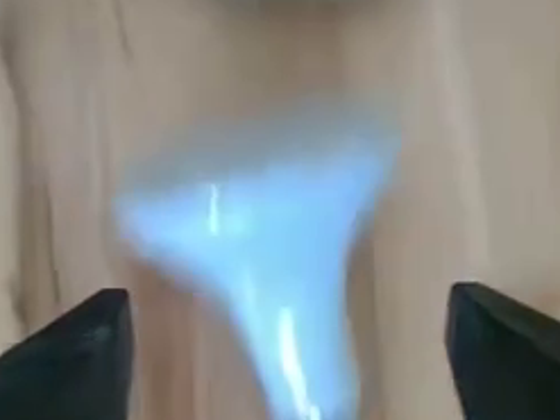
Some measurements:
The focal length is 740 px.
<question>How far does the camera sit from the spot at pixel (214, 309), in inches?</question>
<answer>About 10.2 in from the camera.</answer>
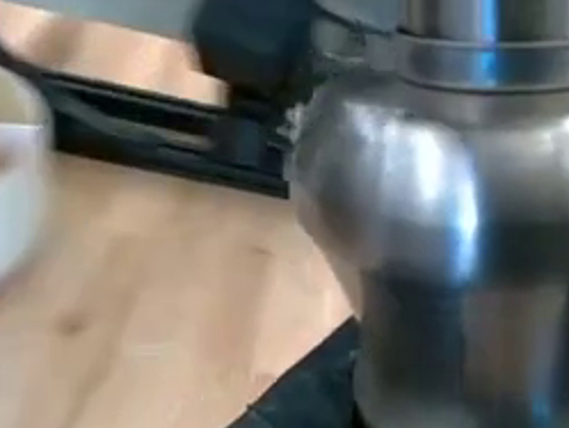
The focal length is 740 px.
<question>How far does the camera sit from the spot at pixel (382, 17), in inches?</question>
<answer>About 87.8 in from the camera.</answer>
